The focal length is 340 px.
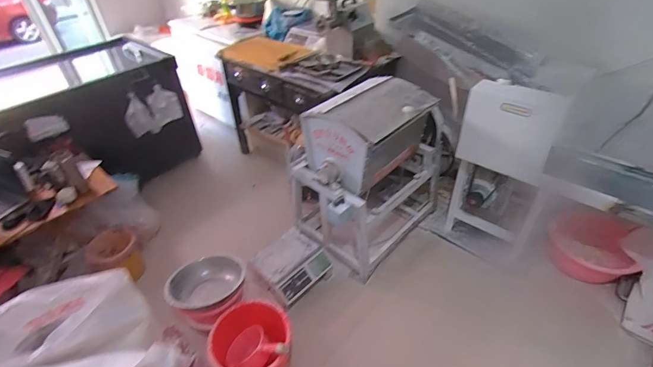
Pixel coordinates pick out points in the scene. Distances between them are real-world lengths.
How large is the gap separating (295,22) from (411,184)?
1.57m

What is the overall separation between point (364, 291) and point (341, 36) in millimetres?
1500

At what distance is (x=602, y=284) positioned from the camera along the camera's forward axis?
180.4 cm

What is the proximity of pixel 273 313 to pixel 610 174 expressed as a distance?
174.4cm

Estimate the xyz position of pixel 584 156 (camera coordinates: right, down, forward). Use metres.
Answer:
(1.292, -0.133, 1.729)

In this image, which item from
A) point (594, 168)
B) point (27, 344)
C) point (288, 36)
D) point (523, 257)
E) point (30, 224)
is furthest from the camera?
point (288, 36)

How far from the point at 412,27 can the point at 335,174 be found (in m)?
0.97

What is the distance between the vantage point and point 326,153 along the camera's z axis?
169.8 centimetres

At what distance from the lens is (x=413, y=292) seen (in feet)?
6.16

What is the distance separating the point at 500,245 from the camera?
2.02 metres

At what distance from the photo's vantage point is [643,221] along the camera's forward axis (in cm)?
143.9

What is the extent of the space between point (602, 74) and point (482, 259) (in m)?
1.13

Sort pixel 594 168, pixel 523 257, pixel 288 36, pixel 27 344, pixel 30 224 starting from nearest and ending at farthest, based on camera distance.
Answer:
pixel 27 344
pixel 30 224
pixel 594 168
pixel 523 257
pixel 288 36

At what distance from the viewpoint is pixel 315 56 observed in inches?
85.06

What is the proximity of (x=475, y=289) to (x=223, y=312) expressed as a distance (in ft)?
4.48

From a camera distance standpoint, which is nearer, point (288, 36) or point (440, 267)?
point (440, 267)

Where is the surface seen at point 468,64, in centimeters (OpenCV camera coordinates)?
(67.8, -57.2, 165.0)

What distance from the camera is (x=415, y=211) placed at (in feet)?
7.12

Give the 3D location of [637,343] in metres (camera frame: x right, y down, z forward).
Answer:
(1.452, 0.747, 1.618)

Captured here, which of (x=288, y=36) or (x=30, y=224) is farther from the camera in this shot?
(x=288, y=36)

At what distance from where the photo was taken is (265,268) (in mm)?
1749

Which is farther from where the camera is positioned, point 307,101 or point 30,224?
point 307,101

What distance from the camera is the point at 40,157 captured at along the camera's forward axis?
63.64 inches
